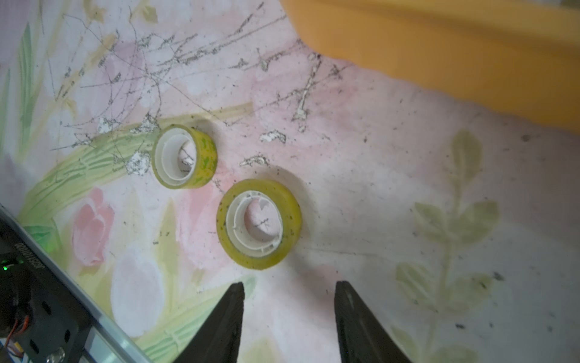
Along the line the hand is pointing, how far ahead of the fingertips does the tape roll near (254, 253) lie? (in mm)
23mm.
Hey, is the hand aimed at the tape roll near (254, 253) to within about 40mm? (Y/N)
Y.
